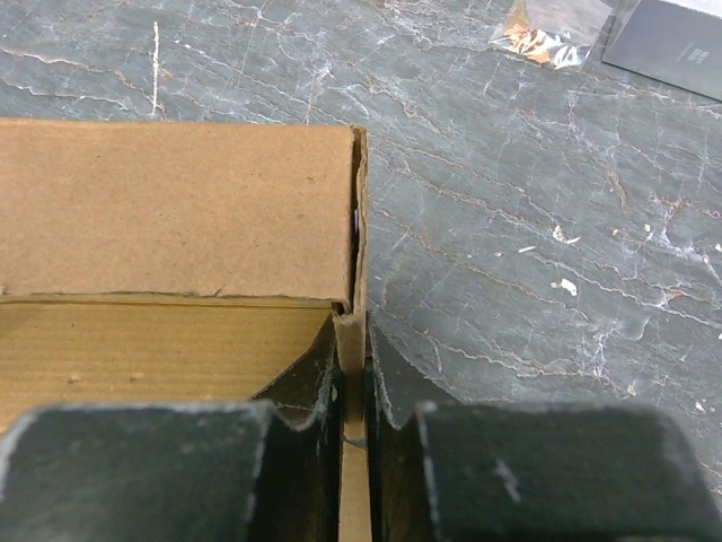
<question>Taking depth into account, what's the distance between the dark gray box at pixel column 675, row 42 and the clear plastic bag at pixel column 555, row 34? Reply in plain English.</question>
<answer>The actual distance between the dark gray box at pixel column 675, row 42 and the clear plastic bag at pixel column 555, row 34 is close to 5.9 centimetres.</answer>
